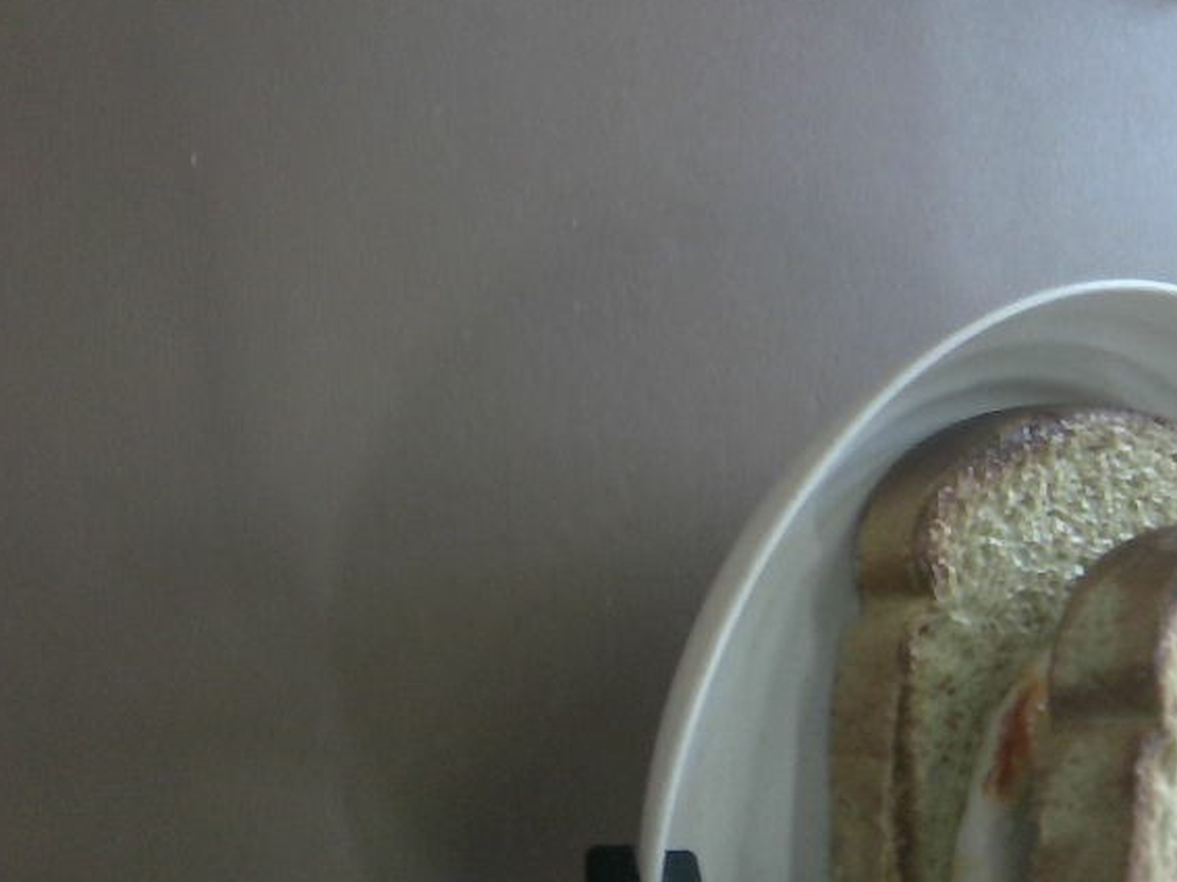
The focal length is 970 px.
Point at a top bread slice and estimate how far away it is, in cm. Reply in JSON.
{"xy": [991, 517], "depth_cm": 17.1}
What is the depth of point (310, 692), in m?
0.180
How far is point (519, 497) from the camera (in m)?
0.199
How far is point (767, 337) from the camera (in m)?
0.226
